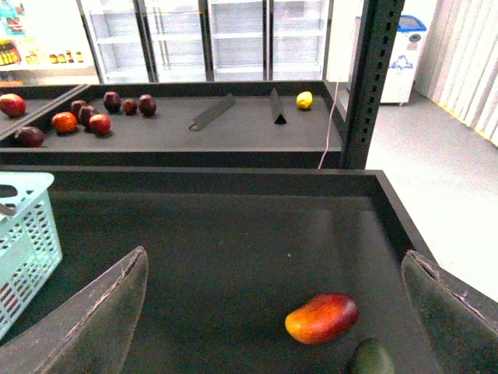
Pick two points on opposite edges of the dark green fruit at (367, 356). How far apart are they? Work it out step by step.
Real span ≈ 4.9 cm
Endpoints: (352, 356), (390, 356)
Apparent span = 390 - 352 = 38 px
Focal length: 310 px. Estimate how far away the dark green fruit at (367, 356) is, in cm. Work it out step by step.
Depth = focal length · real span / apparent span = 310 · 4.9 / 38 = 40.0 cm
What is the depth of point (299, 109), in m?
1.360
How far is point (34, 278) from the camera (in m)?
0.553
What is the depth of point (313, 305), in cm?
49.9
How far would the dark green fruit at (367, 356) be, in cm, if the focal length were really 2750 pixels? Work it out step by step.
Depth = focal length · real span / apparent span = 2750 · 4.9 / 38 = 354.6 cm
